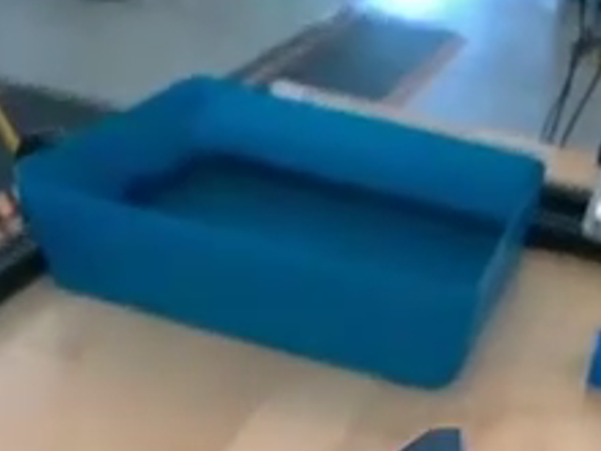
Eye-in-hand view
closest to cam between pixel (424,34) and pixel (334,165)? Answer: pixel (334,165)
closest to cam between pixel (91,211) and pixel (162,124)? Answer: pixel (91,211)
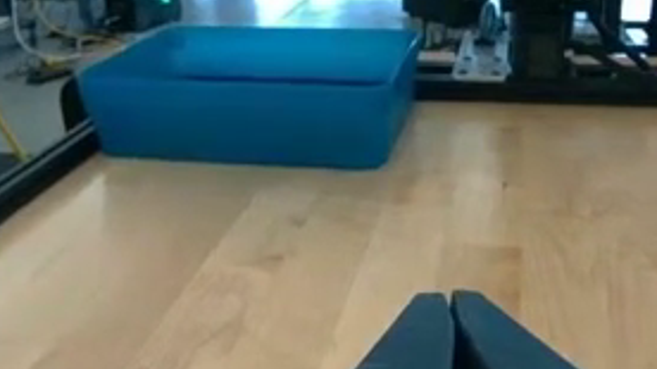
closest to cam between pixel (460,232) and pixel (39,91)? Answer: pixel (460,232)
closest to cam between pixel (239,346) and pixel (53,1)? Answer: pixel (239,346)
